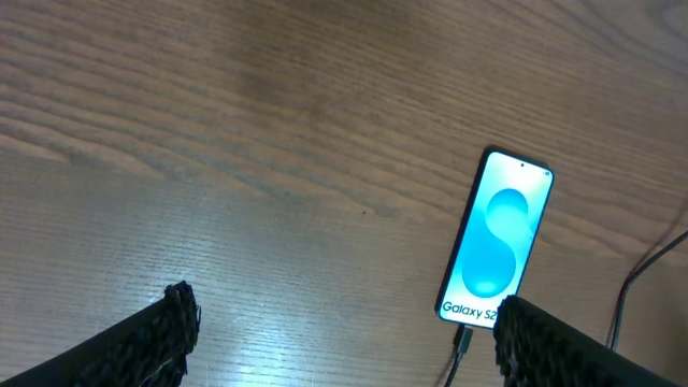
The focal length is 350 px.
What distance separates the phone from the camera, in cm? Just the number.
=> 31.0
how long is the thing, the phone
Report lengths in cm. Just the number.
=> 15.9
